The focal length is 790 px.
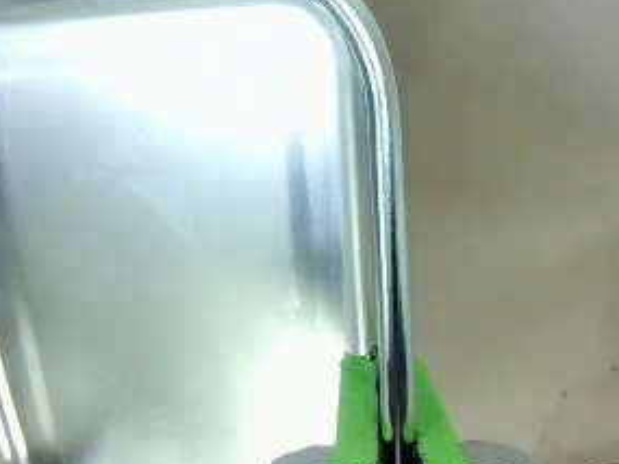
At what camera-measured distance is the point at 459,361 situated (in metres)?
0.34

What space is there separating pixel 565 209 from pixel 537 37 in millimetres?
73

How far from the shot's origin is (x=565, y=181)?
315 mm

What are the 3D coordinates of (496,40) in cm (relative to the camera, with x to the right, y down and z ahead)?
(7.5, -7.7, 30.3)

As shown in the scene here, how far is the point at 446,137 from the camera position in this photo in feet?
1.04

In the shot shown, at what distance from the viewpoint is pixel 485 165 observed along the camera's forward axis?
0.32 meters

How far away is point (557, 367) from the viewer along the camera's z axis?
338mm

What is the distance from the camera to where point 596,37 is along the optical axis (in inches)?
11.68

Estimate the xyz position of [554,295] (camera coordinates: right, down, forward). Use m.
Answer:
(0.106, 0.029, 0.329)

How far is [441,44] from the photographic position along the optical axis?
0.31 m

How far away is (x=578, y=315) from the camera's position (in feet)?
1.08

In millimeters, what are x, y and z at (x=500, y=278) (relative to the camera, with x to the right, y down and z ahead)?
(82, 21, 331)

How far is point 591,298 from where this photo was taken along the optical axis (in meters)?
0.33
